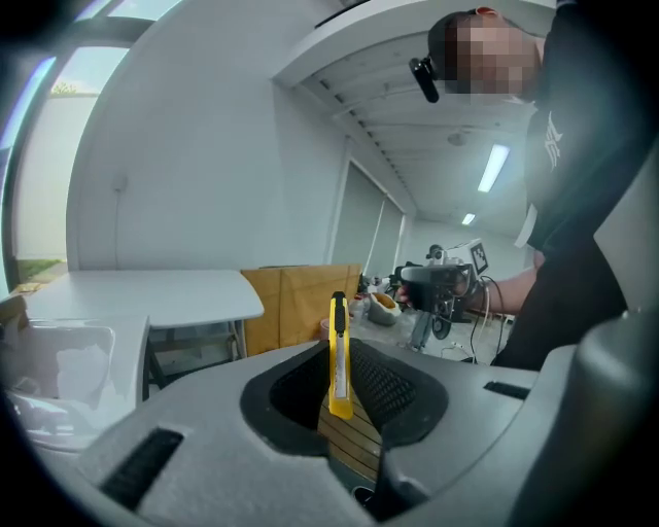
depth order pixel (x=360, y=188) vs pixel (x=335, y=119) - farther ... pixel (x=360, y=188)
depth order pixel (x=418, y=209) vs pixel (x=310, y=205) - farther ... pixel (x=418, y=209)
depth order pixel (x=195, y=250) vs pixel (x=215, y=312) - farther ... pixel (x=195, y=250)
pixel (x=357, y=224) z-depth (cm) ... 287
